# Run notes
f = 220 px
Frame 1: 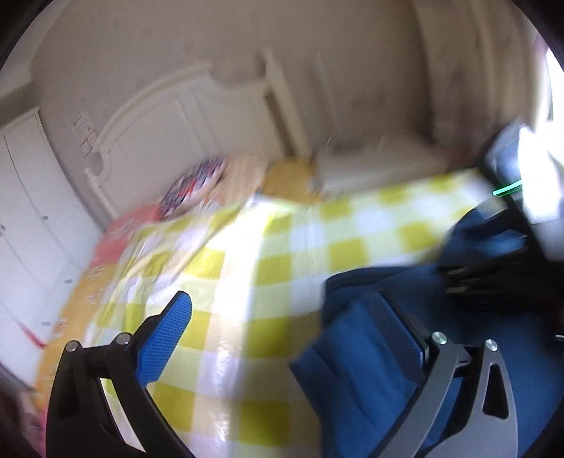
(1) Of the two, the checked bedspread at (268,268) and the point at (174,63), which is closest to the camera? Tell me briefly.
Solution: The checked bedspread at (268,268) is nearer the lens.
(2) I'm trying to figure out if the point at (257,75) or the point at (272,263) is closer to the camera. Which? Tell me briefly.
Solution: The closer one is the point at (272,263).
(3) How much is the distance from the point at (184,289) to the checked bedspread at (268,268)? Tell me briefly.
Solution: About 0.137 meters apart.
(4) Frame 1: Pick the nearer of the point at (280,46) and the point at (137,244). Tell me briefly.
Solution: The point at (137,244) is closer to the camera.
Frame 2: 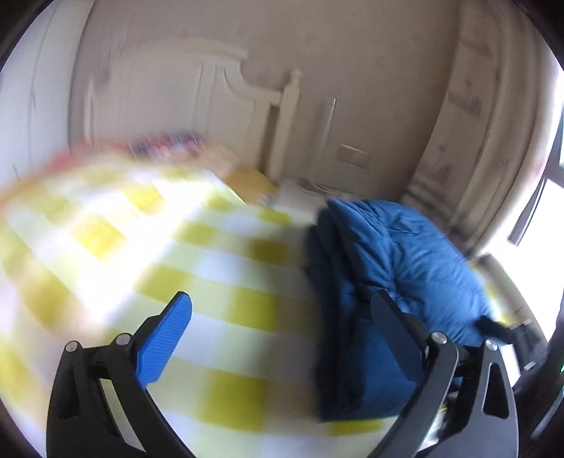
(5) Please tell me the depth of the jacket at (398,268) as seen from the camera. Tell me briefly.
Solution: Somewhere near 0.194 meters.
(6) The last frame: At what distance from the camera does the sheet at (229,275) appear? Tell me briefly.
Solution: About 0.272 meters.
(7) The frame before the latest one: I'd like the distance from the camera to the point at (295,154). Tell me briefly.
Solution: Looks like 1.023 meters.
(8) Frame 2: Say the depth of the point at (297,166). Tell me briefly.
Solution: It's roughly 1.080 meters from the lens.
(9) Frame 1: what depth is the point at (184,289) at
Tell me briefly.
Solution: Its depth is about 0.290 meters.
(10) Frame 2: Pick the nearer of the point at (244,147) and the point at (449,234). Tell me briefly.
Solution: The closer one is the point at (449,234).
